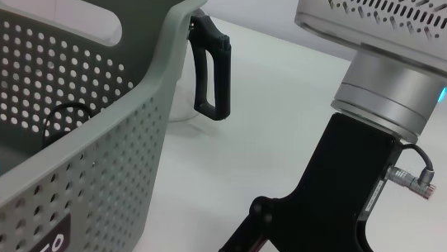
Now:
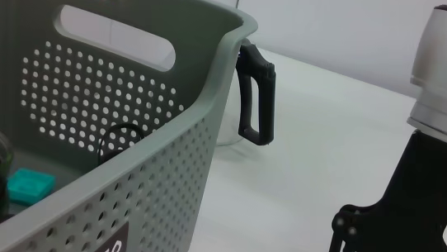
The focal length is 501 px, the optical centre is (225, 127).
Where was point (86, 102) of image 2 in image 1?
[27, 80]
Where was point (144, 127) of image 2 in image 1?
[92, 106]
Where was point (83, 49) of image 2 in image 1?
[21, 22]
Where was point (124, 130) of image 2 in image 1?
[70, 109]
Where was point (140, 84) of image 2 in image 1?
[85, 60]
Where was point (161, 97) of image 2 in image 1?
[108, 74]
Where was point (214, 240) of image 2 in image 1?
[169, 220]
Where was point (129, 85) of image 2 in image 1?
[74, 61]
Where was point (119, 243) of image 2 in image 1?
[60, 236]
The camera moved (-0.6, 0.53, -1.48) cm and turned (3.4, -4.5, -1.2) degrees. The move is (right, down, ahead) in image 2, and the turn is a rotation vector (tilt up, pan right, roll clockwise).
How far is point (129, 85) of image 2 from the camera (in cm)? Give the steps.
Same point in image 1: (74, 61)
Lens distortion: small
Without the rotation = (74, 61) rotated by (-3.4, 4.5, 1.2) degrees = (118, 89)
Shift in x = 118 - 129 = -11 px
Pixels from centre = 118 - 225 = -107 px
Depth = (focal length * move right - pixels from centre * move ahead) / shift = (501 * (-0.6) - (-107) * (-1.48)) / (-11) = (-300.6 - 158.36) / (-11) = -458.96 / (-11) = 41.7 cm
